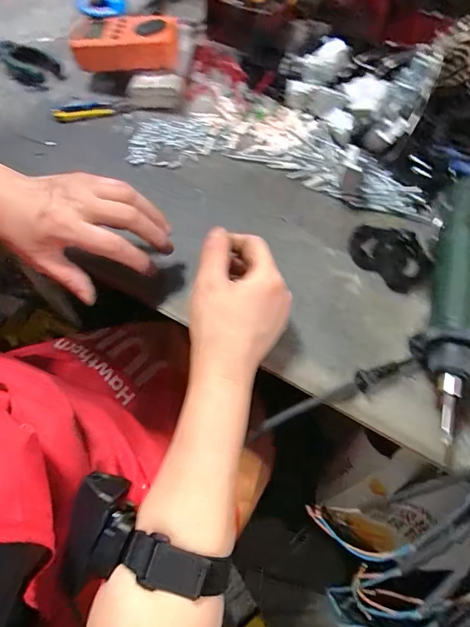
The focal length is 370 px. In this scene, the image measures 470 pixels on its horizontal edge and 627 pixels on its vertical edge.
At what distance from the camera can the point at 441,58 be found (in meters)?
0.424

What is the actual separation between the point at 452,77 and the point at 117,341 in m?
0.541

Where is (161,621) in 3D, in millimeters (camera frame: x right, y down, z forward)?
(-43, 180, 213)

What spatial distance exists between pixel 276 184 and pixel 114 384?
13.22 inches

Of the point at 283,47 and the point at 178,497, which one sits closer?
the point at 178,497

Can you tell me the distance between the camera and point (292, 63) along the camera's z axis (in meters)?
0.472

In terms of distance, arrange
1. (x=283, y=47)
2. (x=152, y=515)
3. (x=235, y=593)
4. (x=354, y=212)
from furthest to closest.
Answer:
1. (x=235, y=593)
2. (x=283, y=47)
3. (x=354, y=212)
4. (x=152, y=515)

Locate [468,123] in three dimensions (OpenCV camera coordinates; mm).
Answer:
(280, -229, 439)

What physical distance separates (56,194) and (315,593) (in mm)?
978

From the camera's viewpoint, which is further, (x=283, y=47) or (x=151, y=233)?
(x=283, y=47)

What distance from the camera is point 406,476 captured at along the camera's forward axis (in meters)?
0.475

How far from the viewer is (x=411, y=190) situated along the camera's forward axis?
1.302 feet

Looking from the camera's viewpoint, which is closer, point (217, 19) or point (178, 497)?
point (178, 497)

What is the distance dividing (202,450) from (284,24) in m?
0.570

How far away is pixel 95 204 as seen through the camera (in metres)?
0.283

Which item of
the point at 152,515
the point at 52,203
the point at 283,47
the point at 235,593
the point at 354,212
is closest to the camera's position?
the point at 152,515

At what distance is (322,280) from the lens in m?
0.356

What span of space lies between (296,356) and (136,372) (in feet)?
0.956

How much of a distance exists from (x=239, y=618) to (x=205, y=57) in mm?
1073

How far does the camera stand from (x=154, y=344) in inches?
21.51

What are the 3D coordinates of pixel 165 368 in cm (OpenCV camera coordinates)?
(-10.2, 8.1, 53.5)

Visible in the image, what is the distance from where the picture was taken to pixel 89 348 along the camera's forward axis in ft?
1.714

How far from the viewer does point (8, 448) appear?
0.714ft
